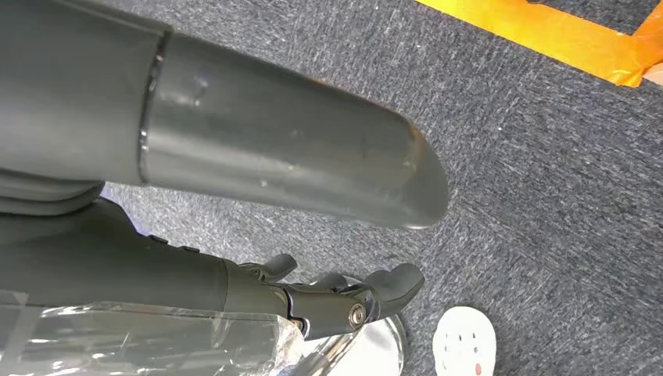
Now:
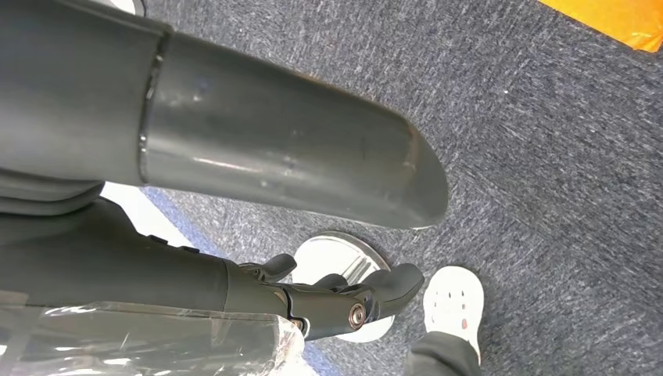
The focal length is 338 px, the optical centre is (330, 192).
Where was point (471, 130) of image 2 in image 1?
[468, 167]
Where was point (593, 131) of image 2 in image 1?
[588, 162]
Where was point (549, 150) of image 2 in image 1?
[547, 183]
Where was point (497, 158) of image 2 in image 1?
[497, 193]
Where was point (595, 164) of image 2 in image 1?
[594, 195]
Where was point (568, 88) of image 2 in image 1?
[559, 122]
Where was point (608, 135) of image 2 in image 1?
[603, 166]
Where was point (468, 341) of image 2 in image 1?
out of view
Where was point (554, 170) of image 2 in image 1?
[555, 202]
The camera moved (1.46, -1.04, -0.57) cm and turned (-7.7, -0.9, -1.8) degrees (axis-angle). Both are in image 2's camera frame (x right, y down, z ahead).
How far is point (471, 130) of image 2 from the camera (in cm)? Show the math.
Match in image 1: (468, 167)
Lens distortion: small
Without the rotation = (468, 167) rotated by (7.7, 0.9, 1.8) degrees = (478, 125)
Disparity in x = 478 - 471 = 7 px, too small to triangulate
Depth by eye ≈ 71.6 cm
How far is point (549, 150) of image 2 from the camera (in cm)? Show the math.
Match in image 1: (547, 183)
Lens distortion: small
Without the rotation = (547, 183) rotated by (7.7, 0.9, 1.8) degrees = (558, 144)
Disparity in x = 558 - 549 = 9 px, too small to triangulate
Depth by eye ≈ 64.9 cm
